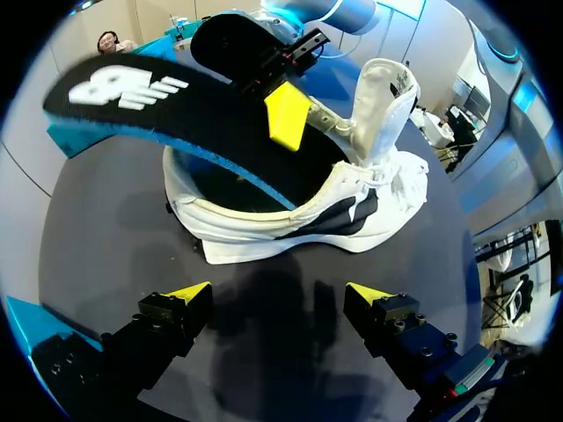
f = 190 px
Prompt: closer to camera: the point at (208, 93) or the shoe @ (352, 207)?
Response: Going with the point at (208, 93).

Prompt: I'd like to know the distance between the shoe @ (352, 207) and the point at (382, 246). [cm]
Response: Close to 10.3 cm.

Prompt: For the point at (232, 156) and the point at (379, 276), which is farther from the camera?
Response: It's the point at (379, 276).

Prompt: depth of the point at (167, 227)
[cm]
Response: The camera is 19.4 cm from the point at (167, 227).

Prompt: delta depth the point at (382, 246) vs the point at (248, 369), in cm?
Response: by 6.2 cm

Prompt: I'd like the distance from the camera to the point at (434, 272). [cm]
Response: Close to 18.8 cm.

